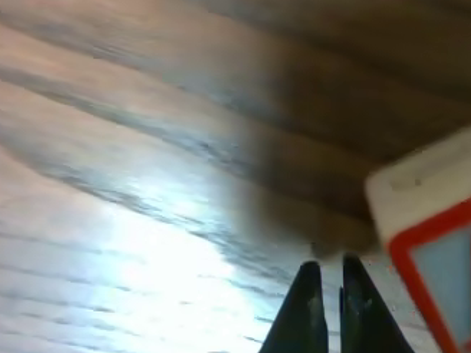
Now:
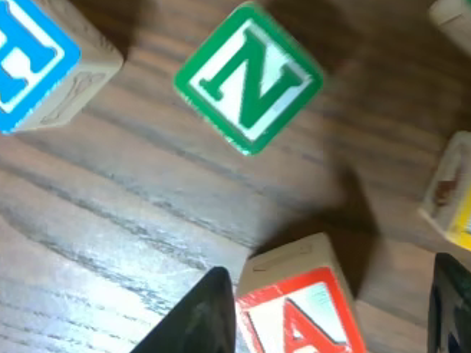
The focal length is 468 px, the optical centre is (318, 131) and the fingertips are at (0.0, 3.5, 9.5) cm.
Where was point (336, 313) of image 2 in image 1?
out of view
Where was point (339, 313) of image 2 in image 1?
out of view
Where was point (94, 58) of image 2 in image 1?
out of view
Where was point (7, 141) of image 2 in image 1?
out of view
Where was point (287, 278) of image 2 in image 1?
out of view
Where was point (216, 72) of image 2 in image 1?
out of view
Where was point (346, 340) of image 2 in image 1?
out of view
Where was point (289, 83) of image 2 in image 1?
out of view
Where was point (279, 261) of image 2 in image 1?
[437, 170]
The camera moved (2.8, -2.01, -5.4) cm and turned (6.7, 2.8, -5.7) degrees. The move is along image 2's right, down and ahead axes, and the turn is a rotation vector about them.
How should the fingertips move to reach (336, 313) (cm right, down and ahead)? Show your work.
Same point in image 1: out of view, so can't triangulate
Estimated depth ≈ 12.6 cm
Right of the camera = (x - centre x) * depth / focal length = (336 - 318) * 12.6 / 468 = 0.5 cm
Down from the camera = (y - centre y) * depth / focal length = (313 - 131) * 12.6 / 468 = 4.9 cm
From the fingertips = (right, down, depth) - fingertips = (0.5, 4.9, 12.6) - (0.0, 3.5, 9.5) = (0.5, 1.4, 3.1) cm
Would closing now pinch that exact spot? no
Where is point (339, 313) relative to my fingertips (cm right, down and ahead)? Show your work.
Same point in image 1: out of view, so can't triangulate
Estimated depth ≈ 12.6 cm
Right of the camera = (x - centre x) * depth / focal length = (339 - 318) * 12.6 / 468 = 0.6 cm
Down from the camera = (y - centre y) * depth / focal length = (313 - 131) * 12.6 / 468 = 4.9 cm
From the fingertips = (right, down, depth) - fingertips = (0.6, 4.9, 12.6) - (0.0, 3.5, 9.5) = (0.6, 1.4, 3.1) cm
Would closing now pinch that exact spot? no
